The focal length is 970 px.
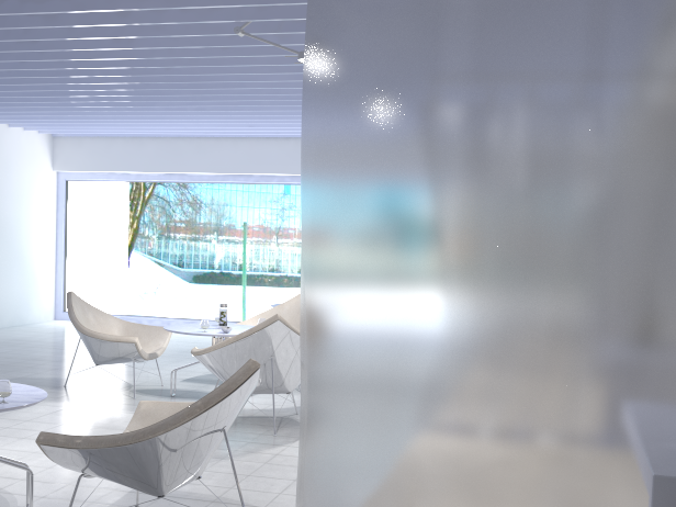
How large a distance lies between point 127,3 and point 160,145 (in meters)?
7.20

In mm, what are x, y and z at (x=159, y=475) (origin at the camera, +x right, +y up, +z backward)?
(-681, -849, -3652)

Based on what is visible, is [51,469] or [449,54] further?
[51,469]

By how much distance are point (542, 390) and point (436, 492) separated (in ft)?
1.09

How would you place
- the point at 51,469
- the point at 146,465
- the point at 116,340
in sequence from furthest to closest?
the point at 116,340 → the point at 51,469 → the point at 146,465

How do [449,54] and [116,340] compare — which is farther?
[116,340]

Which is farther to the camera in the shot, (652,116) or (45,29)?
(45,29)

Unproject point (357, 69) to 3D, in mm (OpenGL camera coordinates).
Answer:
(42, 416, -2234)

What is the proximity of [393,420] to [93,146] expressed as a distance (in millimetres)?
11068

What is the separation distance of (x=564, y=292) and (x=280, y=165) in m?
10.1

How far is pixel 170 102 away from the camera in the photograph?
939 centimetres

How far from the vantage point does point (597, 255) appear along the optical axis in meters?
2.14

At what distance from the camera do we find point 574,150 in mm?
2141

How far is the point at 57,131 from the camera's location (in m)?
12.3

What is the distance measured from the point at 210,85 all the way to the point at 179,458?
199 inches

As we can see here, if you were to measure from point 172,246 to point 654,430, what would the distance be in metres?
12.6

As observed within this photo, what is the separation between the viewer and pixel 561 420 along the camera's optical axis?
2.17 m

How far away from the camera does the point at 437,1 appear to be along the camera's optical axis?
7.24ft

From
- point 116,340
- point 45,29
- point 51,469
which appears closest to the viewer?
point 51,469

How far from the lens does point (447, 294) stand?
221 centimetres

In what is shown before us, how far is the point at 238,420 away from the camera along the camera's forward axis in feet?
21.1

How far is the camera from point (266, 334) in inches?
237

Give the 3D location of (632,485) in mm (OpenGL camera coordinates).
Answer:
(640, -506, -2141)
